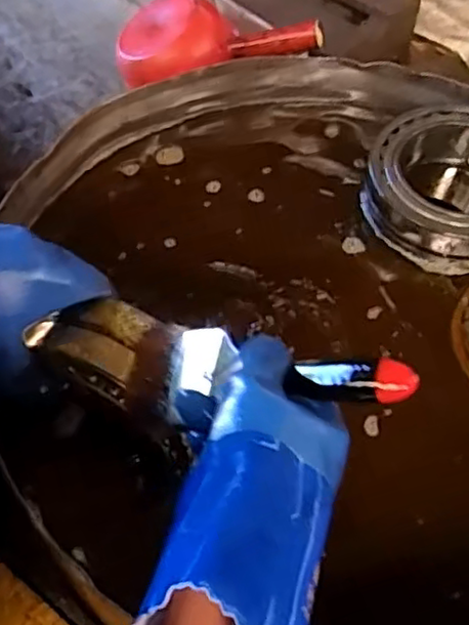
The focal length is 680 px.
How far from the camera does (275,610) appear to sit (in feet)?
0.903

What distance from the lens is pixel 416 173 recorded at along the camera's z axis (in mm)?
646

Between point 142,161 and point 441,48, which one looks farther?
point 441,48

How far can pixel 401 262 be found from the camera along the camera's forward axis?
1.956ft

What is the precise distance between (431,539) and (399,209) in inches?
10.50

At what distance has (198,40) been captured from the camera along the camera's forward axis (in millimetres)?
815

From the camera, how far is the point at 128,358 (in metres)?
0.450

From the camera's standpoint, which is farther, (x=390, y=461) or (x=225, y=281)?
(x=225, y=281)

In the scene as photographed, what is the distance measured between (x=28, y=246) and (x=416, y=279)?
326mm

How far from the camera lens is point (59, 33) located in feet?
3.161

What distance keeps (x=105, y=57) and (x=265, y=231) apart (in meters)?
0.485

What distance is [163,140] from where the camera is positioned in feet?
2.148

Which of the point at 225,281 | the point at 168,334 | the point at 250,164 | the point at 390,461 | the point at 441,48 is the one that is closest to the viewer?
the point at 168,334

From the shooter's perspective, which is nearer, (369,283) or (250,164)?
(369,283)

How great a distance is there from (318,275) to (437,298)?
4.00 inches

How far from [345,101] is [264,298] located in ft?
0.786

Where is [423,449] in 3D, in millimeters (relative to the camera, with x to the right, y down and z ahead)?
(142, 103, 517)

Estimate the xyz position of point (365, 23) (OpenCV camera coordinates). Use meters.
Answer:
(0.198, -0.439, 1.028)

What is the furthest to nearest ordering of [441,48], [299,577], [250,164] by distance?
[441,48]
[250,164]
[299,577]

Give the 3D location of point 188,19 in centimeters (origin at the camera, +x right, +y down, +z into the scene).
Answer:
(-5.4, -34.5, 79.8)

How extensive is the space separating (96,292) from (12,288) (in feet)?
0.191

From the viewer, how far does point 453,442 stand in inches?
20.44

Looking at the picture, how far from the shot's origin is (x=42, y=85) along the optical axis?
3.022ft
